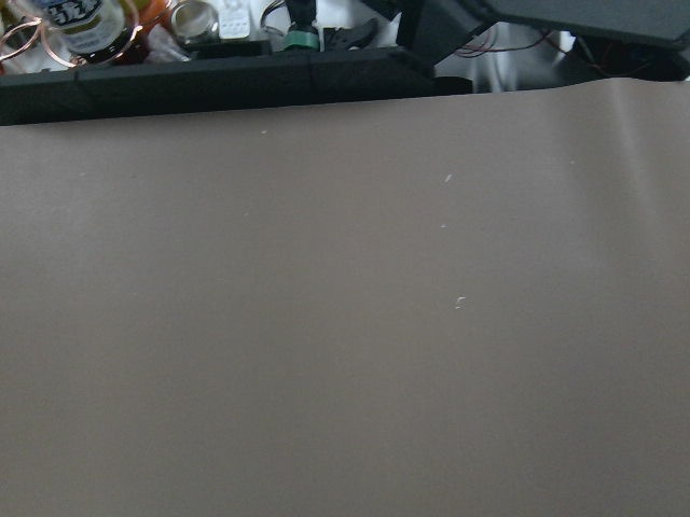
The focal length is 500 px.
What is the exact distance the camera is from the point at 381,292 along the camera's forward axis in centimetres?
40.0

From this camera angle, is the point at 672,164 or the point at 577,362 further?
the point at 672,164

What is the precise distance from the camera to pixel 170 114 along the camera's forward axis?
1.429 feet

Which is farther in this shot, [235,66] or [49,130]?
[49,130]

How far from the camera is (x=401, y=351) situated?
39.0 cm

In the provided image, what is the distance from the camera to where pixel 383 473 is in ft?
1.219

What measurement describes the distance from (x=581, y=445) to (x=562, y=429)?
0.058ft

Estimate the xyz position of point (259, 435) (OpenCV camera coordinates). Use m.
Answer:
(-0.065, 0.131, 0.378)

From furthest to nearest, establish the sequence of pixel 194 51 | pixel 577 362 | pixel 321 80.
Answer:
pixel 194 51 > pixel 321 80 > pixel 577 362

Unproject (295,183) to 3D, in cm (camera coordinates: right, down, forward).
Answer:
(-4.2, -6.5, 42.1)

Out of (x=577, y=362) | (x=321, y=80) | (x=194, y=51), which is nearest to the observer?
(x=577, y=362)

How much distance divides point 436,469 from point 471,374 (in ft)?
0.246

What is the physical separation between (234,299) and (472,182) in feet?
0.716

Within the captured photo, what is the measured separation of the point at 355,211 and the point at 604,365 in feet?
0.751

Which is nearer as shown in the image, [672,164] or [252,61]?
[252,61]

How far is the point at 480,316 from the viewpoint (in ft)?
1.298

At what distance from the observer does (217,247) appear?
0.410m

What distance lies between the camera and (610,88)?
0.431 metres

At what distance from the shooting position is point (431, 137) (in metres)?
0.427

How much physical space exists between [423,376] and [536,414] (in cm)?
8.9

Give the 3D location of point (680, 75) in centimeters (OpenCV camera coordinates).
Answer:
(29.3, -16.2, 43.5)

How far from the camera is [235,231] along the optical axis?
1.353 ft

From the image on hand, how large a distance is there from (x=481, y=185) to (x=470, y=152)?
0.031m
